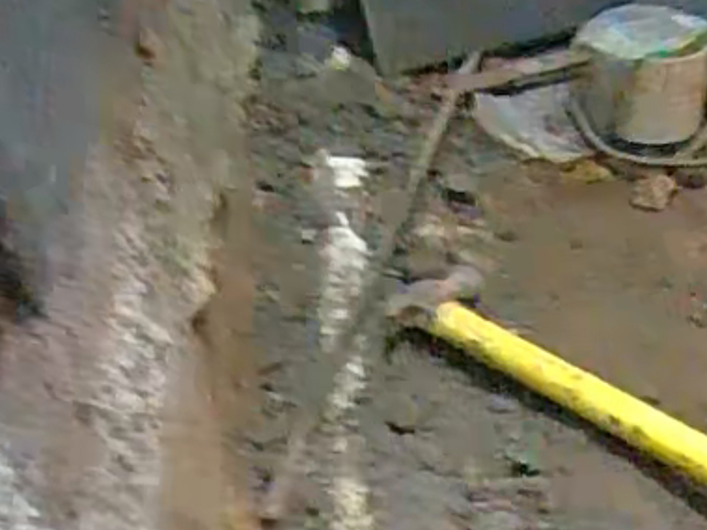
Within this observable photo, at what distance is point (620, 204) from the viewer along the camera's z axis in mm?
856

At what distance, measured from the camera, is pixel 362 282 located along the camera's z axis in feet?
2.652

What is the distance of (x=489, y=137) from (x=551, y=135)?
0.056 m

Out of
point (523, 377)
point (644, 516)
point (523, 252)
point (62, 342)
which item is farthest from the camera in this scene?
point (523, 252)

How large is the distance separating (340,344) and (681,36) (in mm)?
382

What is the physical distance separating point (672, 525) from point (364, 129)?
0.482 m

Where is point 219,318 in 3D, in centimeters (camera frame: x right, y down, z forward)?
(-8.8, 3.6, 75.0)

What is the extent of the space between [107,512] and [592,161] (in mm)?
554

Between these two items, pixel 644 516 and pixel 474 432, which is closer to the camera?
pixel 644 516

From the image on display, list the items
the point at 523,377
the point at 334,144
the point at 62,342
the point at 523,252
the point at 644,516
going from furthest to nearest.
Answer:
1. the point at 334,144
2. the point at 523,252
3. the point at 523,377
4. the point at 644,516
5. the point at 62,342

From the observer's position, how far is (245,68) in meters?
1.043

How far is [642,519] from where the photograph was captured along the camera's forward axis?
2.002 feet

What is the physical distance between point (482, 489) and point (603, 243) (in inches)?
10.60

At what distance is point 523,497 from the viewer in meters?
0.643

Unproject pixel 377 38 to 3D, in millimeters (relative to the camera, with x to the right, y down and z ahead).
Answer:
(27, -234, 1100)

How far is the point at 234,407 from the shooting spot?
27.53 inches

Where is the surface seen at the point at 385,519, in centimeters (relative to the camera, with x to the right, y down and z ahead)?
(2.1, 15.1, 64.4)

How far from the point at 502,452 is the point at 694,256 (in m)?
0.244

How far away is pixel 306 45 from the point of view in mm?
1068

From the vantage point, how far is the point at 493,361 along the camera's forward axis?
0.693 m

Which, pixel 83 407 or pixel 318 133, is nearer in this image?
pixel 83 407

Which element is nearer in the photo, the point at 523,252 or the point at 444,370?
the point at 444,370

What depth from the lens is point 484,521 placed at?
62.9 centimetres
